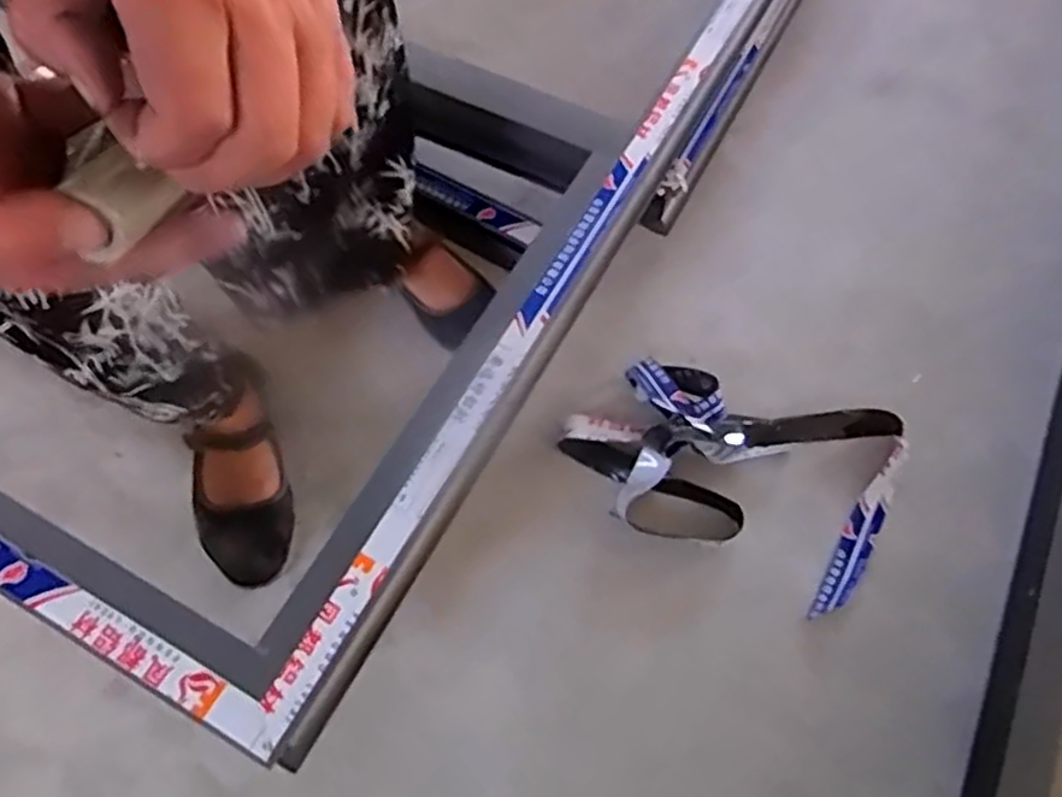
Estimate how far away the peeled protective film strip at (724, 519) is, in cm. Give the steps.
Opposite edges: (567, 419), (863, 572)
Real span ≈ 34.4 cm
Apparent span = sqrt((863 - 567)^2 + (572 - 419)^2) = 333 px
Focal length ≈ 810 px
Distance = focal length * real span / apparent span = 810 * 34.4 / 333 = 83.7 cm
